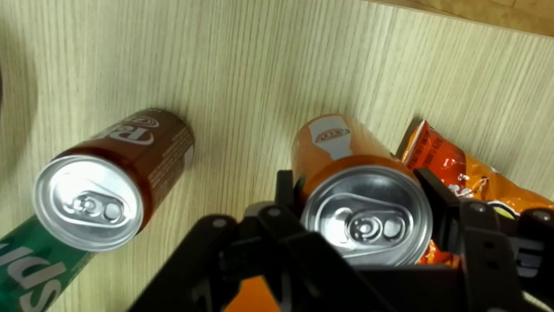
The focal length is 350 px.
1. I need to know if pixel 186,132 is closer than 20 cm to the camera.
No
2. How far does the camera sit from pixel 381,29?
It's roughly 24 cm from the lens.
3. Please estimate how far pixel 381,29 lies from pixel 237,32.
Around 10 cm, point to point.
